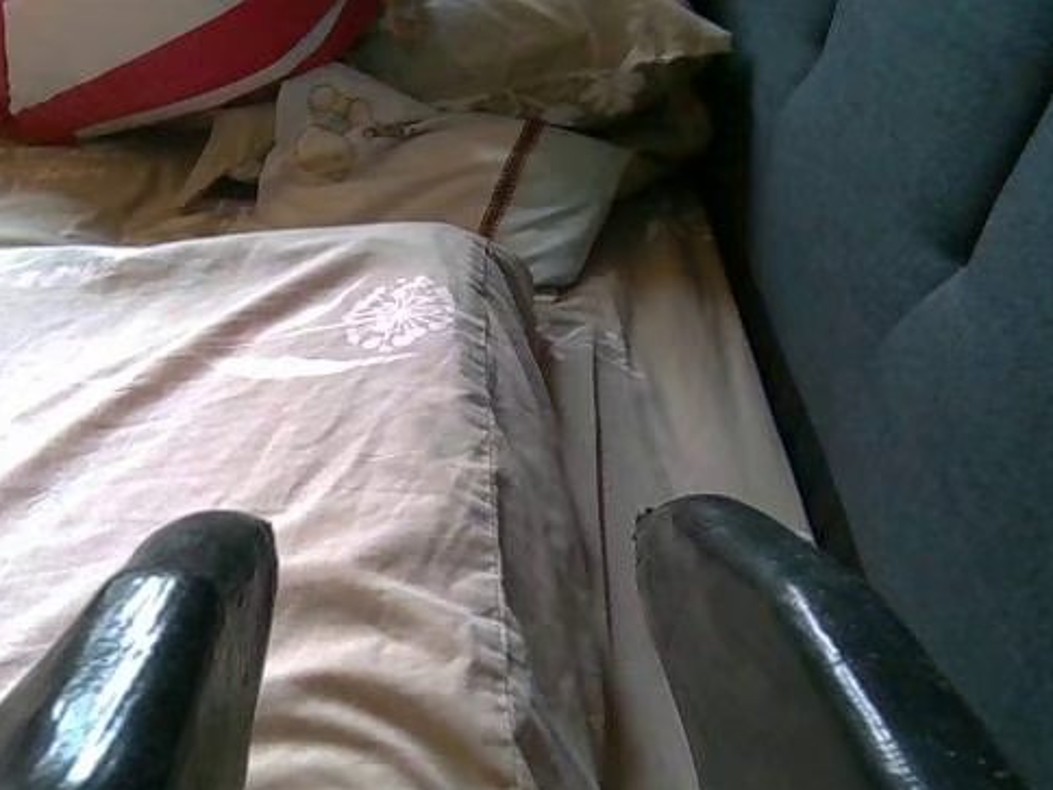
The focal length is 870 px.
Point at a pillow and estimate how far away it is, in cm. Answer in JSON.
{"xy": [564, 62], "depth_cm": 67.3}
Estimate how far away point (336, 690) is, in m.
0.290
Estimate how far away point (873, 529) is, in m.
0.438
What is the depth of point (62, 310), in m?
0.503
